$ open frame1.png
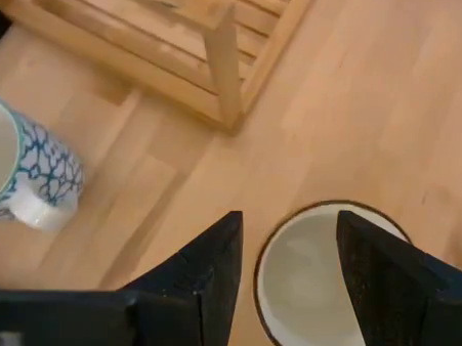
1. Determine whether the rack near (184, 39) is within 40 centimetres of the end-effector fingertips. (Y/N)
Y
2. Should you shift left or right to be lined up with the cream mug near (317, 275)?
right
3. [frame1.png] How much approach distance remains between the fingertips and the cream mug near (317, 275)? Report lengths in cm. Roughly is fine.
15
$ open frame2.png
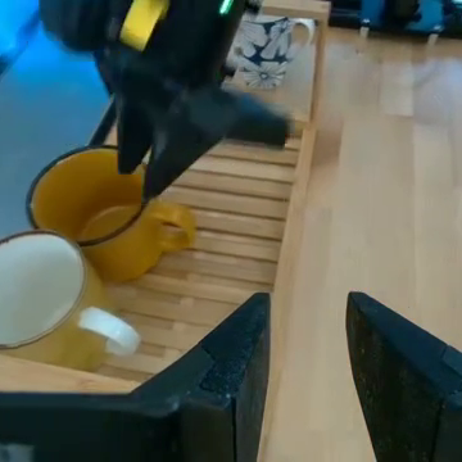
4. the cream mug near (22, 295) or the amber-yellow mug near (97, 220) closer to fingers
cream mug
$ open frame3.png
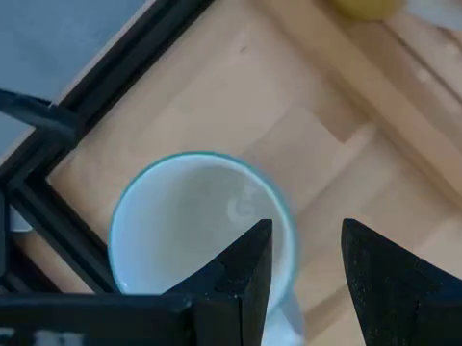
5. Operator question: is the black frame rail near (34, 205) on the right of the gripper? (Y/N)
N
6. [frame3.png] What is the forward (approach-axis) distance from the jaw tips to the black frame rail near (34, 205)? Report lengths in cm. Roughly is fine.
12
